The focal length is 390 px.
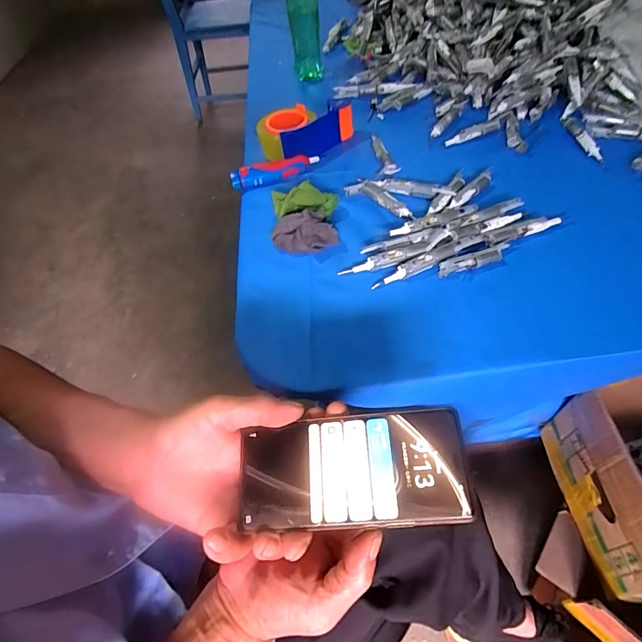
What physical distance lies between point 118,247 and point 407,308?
1.404 meters

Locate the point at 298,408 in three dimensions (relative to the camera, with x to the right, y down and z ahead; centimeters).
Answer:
(-1.7, 6.7, 30.0)

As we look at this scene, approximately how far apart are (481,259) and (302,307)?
23.4 cm

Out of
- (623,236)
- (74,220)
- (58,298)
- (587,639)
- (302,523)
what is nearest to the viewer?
(302,523)

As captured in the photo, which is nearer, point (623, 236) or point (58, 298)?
point (623, 236)

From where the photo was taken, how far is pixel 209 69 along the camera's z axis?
7.899ft

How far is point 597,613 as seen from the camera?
1.908ft

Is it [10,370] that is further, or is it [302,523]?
[10,370]

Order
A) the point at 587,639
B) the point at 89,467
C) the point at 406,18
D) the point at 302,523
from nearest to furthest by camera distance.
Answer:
the point at 302,523 < the point at 89,467 < the point at 587,639 < the point at 406,18

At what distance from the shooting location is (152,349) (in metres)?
1.359

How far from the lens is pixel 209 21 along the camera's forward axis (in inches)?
73.82

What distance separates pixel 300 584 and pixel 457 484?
0.413 feet

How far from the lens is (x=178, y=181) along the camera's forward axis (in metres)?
1.785

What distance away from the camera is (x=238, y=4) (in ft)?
6.000

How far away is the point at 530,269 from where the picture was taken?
500 millimetres

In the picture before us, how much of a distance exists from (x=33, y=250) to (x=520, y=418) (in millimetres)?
1883

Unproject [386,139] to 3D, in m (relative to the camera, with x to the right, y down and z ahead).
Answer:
(0.120, -0.330, 0.694)

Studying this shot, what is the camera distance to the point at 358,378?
427mm

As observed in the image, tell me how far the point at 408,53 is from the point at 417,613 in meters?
0.954

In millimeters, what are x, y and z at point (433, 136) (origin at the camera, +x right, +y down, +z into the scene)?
(196, -320, 659)

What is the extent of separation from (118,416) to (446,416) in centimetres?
26.1

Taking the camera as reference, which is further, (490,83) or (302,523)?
(490,83)

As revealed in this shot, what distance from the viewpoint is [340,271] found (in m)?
0.508
